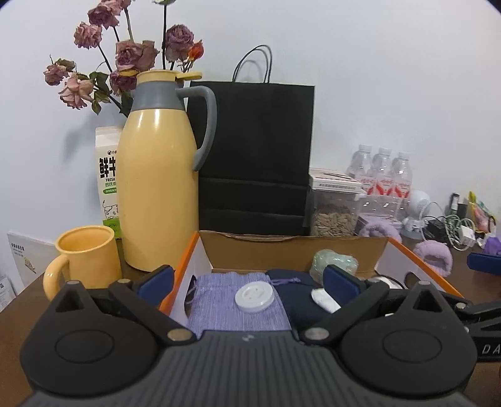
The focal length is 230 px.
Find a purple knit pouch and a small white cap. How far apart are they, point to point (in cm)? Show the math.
Purple knit pouch: pixel (214, 308), depth ≈ 21.9 cm
Small white cap: pixel (254, 297), depth ≈ 22.3 cm
Offset across the image ≈ 4.2 cm
Depth offset = 22.3 - 21.9 = 0.4 cm
Straight-line distance = √(offset across the image² + depth offset²) = √(4.2² + 0.4²) = 4.2 cm
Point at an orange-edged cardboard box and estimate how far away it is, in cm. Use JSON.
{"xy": [211, 252], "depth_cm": 34.6}
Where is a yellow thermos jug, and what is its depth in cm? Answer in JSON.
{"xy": [159, 160], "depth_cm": 30.0}
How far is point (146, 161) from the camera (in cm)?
29.5
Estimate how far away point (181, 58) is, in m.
0.34
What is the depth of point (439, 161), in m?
0.54
